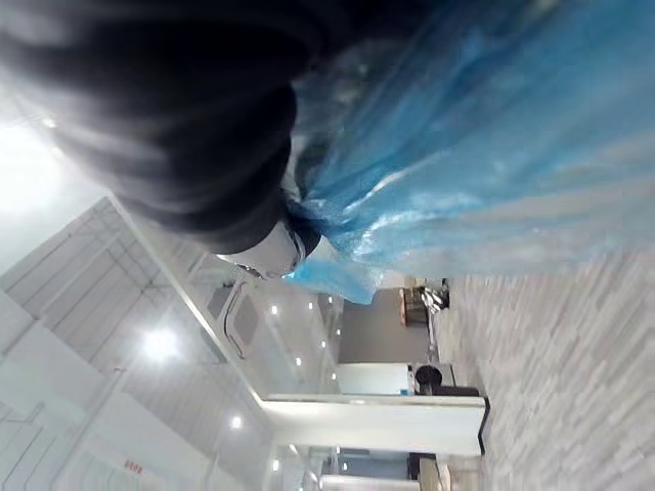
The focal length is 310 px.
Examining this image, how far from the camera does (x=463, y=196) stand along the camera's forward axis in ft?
0.313

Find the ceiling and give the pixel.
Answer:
(154, 348)

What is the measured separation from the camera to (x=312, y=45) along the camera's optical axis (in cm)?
5.3

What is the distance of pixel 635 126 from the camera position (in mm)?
81

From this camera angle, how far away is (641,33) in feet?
0.279

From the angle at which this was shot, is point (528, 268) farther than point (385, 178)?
Yes

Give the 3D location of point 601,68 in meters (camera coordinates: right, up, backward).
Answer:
(0.069, 0.046, -0.073)

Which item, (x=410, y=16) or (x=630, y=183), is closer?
(x=410, y=16)

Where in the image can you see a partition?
(380, 410)

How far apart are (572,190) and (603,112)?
3.1 cm

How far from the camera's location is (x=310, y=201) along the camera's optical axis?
98 millimetres

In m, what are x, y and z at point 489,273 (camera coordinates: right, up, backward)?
(0.075, -0.007, -0.136)

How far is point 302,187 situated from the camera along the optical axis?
95mm

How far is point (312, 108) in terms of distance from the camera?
0.259ft

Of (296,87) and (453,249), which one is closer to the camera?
(296,87)

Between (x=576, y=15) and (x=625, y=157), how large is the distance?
4.5cm

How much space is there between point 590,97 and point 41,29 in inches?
4.34

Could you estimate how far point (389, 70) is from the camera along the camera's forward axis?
2.86 inches

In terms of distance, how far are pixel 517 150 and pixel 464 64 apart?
0.028 meters
